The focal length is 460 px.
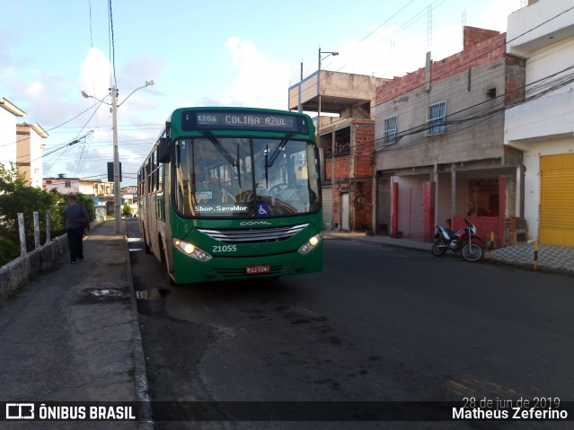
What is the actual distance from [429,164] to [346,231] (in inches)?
326

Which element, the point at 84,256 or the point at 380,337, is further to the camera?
the point at 84,256

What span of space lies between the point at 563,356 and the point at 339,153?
23.2 metres

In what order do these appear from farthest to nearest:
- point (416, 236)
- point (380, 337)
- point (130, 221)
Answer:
point (130, 221), point (416, 236), point (380, 337)

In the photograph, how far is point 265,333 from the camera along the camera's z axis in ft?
19.9

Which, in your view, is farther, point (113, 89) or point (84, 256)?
point (113, 89)

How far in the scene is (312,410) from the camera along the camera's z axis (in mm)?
3840

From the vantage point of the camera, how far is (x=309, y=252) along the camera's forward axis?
25.6 feet

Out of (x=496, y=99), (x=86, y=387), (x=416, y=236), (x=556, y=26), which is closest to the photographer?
(x=86, y=387)

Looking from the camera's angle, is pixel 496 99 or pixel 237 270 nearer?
pixel 237 270

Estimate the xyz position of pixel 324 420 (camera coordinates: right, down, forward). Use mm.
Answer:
(300, 1635, 3662)

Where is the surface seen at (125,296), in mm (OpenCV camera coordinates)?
(-2843, 1437, 8099)

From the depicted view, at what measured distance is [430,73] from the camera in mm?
20053

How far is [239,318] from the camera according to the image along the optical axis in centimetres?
684

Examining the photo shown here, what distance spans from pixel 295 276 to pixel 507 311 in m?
4.42

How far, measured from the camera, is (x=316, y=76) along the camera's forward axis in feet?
104

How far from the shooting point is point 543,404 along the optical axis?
153 inches

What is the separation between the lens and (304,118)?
26.5 ft

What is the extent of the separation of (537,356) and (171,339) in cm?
430

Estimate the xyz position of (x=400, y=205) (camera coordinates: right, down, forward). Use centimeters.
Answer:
(577, -50, 2351)

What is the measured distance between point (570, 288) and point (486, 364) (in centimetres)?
592

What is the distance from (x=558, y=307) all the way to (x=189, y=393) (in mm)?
6312

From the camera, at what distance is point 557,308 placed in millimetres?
7496
